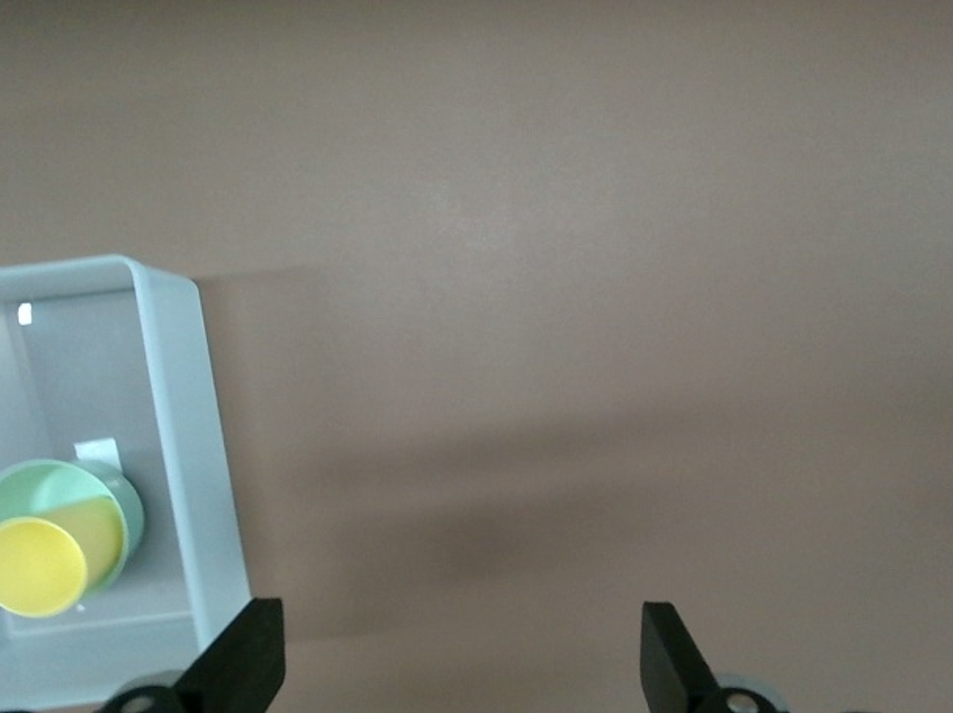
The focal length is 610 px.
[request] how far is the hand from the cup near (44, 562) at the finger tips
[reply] 437 millimeters
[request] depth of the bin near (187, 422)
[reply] 445 millimeters
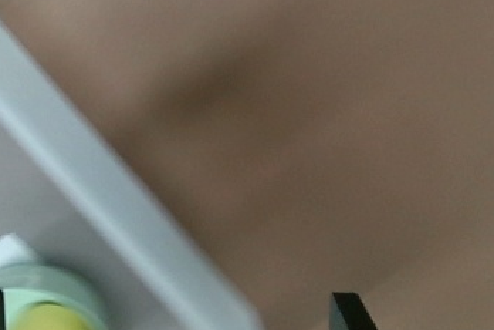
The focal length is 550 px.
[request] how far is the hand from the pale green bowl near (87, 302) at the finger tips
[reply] 229 millimeters
